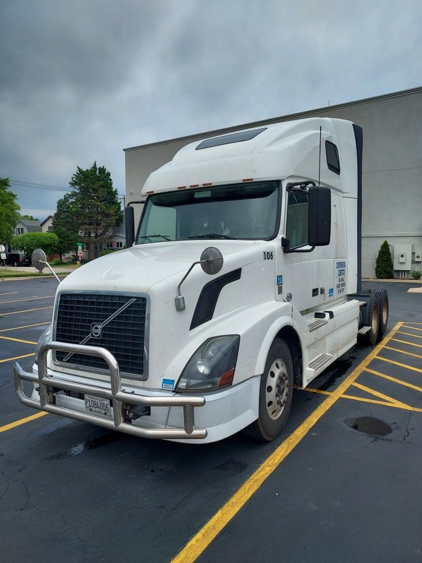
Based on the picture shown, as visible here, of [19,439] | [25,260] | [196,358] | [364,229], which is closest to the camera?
[196,358]

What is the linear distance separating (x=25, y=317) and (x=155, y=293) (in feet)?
35.1

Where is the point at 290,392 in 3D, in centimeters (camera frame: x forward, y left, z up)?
(430, -83, -116)

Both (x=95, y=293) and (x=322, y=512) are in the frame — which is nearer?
(x=322, y=512)

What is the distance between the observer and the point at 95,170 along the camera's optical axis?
195ft

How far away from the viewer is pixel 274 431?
4.02 meters

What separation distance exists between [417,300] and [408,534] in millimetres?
14274

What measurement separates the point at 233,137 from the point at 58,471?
4180mm

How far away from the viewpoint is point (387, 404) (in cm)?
507

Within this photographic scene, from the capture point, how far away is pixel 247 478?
136 inches

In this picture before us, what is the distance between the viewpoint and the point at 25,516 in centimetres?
304

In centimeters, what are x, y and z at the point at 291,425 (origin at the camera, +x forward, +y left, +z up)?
(449, -88, -157)

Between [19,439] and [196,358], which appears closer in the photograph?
[196,358]

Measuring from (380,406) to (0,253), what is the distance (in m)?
41.3

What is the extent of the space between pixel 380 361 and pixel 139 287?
5.24m

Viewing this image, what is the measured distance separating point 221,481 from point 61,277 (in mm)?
30337

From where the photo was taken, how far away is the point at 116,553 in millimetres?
2648

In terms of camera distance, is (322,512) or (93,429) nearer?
(322,512)

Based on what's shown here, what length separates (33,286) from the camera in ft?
78.5

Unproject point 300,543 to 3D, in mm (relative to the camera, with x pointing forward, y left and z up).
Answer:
(2695, -585, -1718)

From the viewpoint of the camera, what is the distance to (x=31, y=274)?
34.5 meters

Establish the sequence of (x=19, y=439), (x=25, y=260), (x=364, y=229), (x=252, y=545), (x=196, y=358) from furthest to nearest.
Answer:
(x=25, y=260) → (x=364, y=229) → (x=19, y=439) → (x=196, y=358) → (x=252, y=545)

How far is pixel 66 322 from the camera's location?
3.81m
